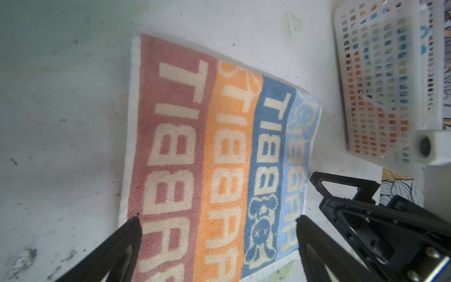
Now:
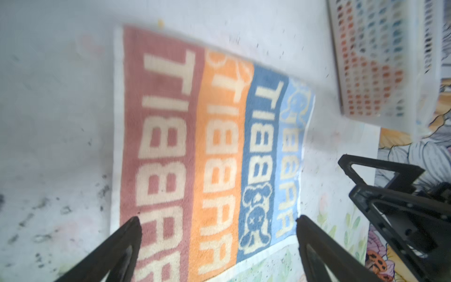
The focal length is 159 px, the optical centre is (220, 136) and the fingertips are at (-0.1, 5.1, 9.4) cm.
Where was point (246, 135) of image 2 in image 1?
[254, 145]
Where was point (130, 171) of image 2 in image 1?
[139, 178]
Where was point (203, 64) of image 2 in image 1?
[215, 73]
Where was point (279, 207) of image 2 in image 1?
[284, 220]
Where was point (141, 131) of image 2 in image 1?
[152, 138]
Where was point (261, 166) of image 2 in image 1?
[268, 177]
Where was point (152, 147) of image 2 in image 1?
[162, 154]
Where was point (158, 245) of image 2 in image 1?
[162, 256]
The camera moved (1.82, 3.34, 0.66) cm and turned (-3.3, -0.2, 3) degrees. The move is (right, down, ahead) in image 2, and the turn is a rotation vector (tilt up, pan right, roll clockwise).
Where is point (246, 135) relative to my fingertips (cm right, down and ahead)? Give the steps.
Same point in image 1: (254, 145)
Lens distortion: small, but non-square pixels can throw off triangulation
Depth by eye ≈ 20.2 cm
Right of the camera = (x - centre x) × depth / focal length = (246 - 220) × 20.2 / 159 = 3.3 cm
Down from the camera = (y - centre y) × depth / focal length = (135 - 136) × 20.2 / 159 = -0.1 cm
From the fingertips = (right, down, depth) - fingertips = (3.3, -0.1, 20.2) - (-0.1, 5.1, 9.4) = (3.4, -5.2, 10.8) cm
Between the fingers? no
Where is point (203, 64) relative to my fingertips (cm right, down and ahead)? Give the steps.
Same point in image 1: (215, 73)
Lens distortion: small
Corrected for the turn = (215, 73) rotated by (3.3, 0.2, -3) degrees = (212, 63)
Shift in x = 212 - 203 = 9 px, too small to triangulate
Depth by eye ≈ 16.6 cm
Right of the camera ≈ -1.8 cm
Down from the camera ≈ -7.0 cm
From the fingertips = (right, down, depth) - fingertips = (-1.8, -7.0, 16.6) - (-0.1, 5.1, 9.4) = (-1.7, -12.1, 7.2) cm
Between the fingers? no
